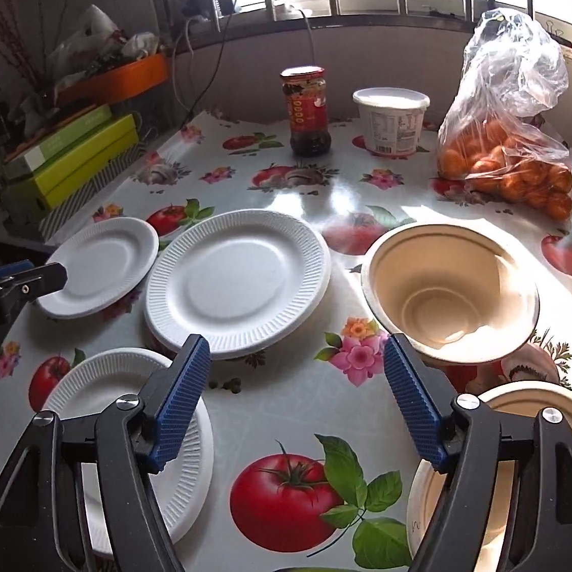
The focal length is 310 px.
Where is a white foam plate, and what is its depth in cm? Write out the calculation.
Location: (243, 277)
Edges: (150, 328), (321, 237)
Size in the image = sqrt((321 - 150)^2 + (328 - 237)^2) = 194 px
Physical size: about 17.3 cm
Distance from the camera = focal length * physical size / size in the image = 310 * 17.3 / 194 = 27.6 cm
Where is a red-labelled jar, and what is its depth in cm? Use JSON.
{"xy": [305, 83], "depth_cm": 39.0}
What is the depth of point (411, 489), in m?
0.11
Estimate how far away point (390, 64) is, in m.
0.53
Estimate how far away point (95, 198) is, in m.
0.51
